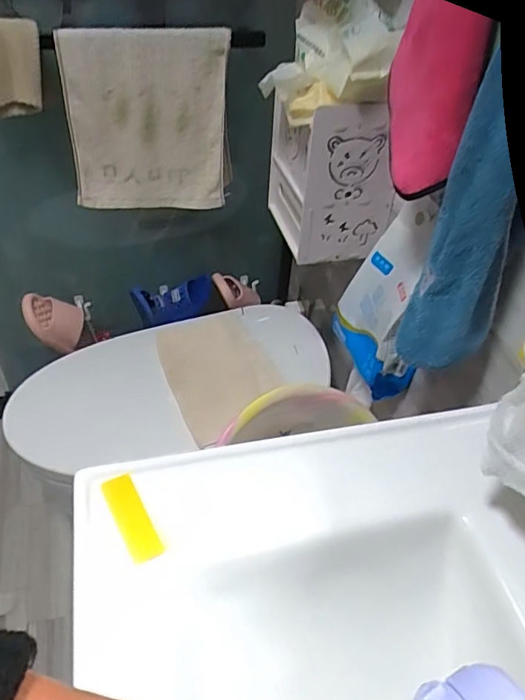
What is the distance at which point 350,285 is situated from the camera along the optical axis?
0.90 m

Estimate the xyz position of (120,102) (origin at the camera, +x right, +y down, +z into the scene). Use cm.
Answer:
(-27.4, -48.0, 105.8)

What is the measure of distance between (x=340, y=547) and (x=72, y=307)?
1042mm

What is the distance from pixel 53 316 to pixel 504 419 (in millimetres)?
1144

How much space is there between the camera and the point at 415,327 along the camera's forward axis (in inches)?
26.10

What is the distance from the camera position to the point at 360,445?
571 millimetres

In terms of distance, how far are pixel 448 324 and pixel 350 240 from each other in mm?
333

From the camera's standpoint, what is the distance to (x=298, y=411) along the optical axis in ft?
3.06

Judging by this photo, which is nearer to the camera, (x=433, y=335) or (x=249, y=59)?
(x=433, y=335)

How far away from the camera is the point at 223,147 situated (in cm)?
116.3

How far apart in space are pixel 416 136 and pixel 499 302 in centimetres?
21.7

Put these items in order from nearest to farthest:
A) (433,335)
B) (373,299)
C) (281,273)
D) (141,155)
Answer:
(433,335) → (373,299) → (141,155) → (281,273)

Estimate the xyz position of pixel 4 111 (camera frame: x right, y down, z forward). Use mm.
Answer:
(-476, -441, 1009)

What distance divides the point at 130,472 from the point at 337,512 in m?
0.20

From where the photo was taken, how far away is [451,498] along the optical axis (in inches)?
21.29

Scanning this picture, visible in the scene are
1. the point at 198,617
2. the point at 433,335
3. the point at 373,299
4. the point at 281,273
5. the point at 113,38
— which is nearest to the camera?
the point at 198,617

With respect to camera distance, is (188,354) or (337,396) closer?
(337,396)

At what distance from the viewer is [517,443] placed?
0.45m

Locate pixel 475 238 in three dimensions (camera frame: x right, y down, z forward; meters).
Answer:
(0.216, -0.113, 0.554)

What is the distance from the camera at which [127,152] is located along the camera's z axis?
1134 mm

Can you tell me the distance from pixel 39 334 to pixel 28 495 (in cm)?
47.4

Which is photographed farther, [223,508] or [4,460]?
[4,460]

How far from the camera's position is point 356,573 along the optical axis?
518 mm
